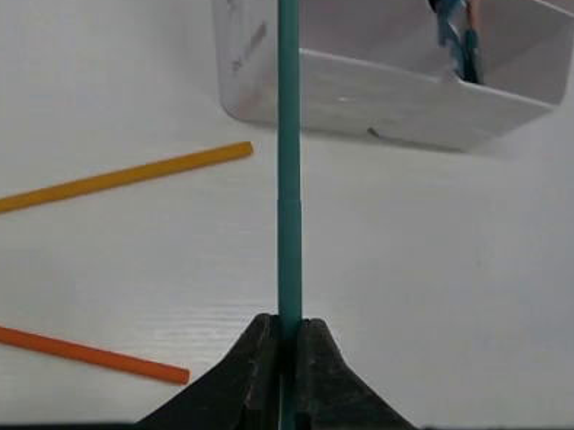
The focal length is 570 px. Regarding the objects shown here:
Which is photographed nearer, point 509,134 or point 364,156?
point 364,156

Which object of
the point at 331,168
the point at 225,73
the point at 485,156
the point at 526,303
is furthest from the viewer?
the point at 485,156

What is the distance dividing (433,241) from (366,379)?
0.100 m

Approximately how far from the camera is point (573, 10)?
0.324 metres

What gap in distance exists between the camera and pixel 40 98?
260 mm

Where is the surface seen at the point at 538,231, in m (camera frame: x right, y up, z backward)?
(0.178, -0.011, -0.395)

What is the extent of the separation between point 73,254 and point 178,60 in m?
0.115

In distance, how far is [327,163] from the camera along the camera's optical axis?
0.324 m

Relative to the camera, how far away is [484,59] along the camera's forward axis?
34.8cm

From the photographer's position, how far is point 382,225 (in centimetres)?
32.9

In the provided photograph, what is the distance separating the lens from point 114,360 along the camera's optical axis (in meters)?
0.237

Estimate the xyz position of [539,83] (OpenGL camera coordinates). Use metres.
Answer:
(0.150, 0.077, -0.337)

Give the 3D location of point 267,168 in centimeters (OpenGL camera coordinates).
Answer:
(-1.0, 2.4, -30.4)

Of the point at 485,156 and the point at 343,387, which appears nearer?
the point at 343,387

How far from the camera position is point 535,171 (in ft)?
1.356

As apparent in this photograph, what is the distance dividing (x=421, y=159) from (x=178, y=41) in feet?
0.528

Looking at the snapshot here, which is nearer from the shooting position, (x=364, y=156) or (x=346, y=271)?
(x=346, y=271)

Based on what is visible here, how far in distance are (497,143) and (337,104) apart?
0.538 ft

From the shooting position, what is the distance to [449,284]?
0.340m

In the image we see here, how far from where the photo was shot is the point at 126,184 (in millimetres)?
265

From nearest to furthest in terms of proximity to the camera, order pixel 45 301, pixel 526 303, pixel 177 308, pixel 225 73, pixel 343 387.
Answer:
pixel 343 387 → pixel 45 301 → pixel 177 308 → pixel 225 73 → pixel 526 303

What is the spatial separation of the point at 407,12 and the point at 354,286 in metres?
0.144

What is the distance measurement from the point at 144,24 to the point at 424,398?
0.246 m
